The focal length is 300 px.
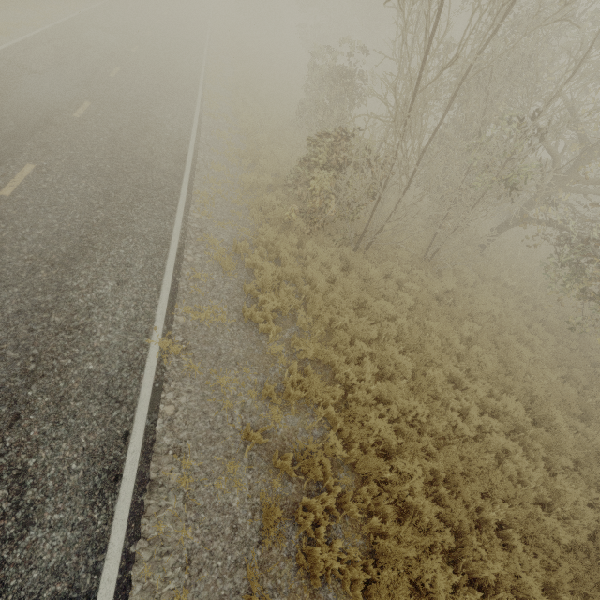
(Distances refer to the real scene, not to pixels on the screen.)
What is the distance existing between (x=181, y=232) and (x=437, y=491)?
339 inches

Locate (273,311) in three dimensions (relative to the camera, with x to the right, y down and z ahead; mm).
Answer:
(-682, 299, 7652)

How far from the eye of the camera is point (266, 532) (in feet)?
14.4

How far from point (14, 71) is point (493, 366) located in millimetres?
18762

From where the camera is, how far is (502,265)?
1438 cm

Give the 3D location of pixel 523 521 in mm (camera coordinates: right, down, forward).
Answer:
(4390, 4354, 5891)

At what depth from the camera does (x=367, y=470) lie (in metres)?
5.67

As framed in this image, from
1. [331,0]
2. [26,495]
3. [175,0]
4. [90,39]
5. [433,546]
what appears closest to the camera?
[26,495]

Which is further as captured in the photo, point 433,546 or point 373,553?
point 433,546

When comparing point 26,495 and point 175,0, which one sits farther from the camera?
point 175,0

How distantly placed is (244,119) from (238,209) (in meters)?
7.50

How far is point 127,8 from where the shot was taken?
22.6 metres

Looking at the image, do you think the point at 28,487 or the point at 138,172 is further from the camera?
the point at 138,172

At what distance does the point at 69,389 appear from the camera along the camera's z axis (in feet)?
15.5

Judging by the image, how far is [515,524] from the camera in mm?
5938

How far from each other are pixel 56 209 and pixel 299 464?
7.75 m

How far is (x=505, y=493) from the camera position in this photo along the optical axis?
639 centimetres

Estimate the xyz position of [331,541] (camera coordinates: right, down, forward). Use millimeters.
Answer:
(503, 3863, 4801)

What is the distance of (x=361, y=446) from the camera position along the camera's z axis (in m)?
6.18

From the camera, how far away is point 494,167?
9.86 metres

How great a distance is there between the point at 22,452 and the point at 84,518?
1.24m

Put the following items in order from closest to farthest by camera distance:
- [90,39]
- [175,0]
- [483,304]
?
1. [483,304]
2. [90,39]
3. [175,0]

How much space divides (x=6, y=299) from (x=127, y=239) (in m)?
2.65
